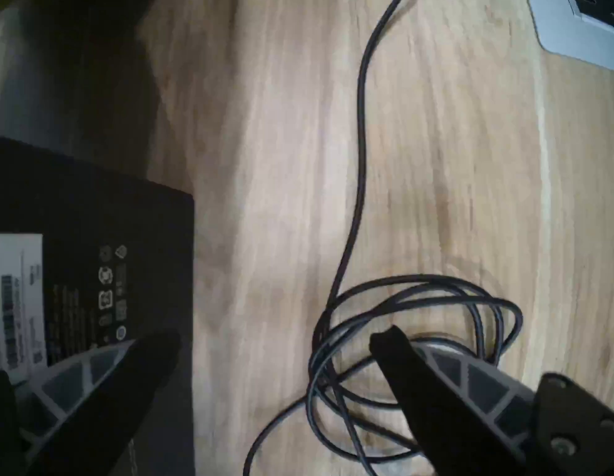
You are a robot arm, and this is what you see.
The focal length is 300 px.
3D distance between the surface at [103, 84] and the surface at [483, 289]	237 mm
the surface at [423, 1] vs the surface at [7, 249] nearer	The surface at [7, 249]
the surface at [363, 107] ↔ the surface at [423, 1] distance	66 mm
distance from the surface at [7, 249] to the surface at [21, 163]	23 mm
